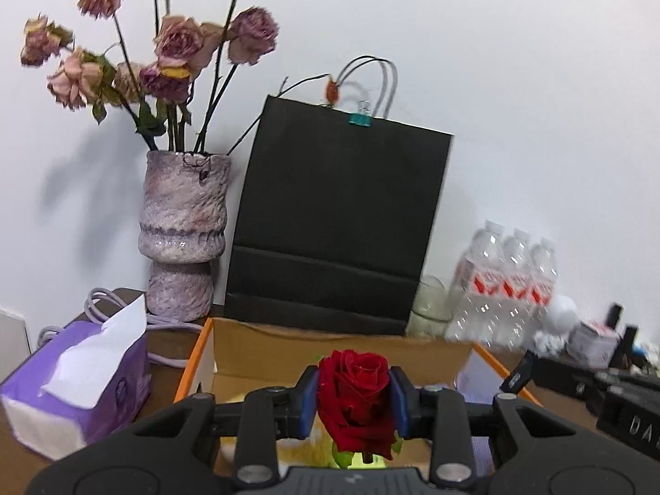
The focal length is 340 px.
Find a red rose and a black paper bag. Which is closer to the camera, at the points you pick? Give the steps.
Red rose: at (353, 404), depth: about 13.1 cm
Black paper bag: at (340, 222), depth: about 42.7 cm
Compare the depths: 13.1 < 42.7
Closer: red rose
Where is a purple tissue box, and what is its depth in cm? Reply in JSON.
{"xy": [80, 395], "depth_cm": 16.5}
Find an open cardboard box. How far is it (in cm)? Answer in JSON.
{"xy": [194, 377], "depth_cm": 25.2}
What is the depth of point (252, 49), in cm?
29.2
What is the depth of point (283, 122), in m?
0.381
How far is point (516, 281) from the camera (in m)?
0.539
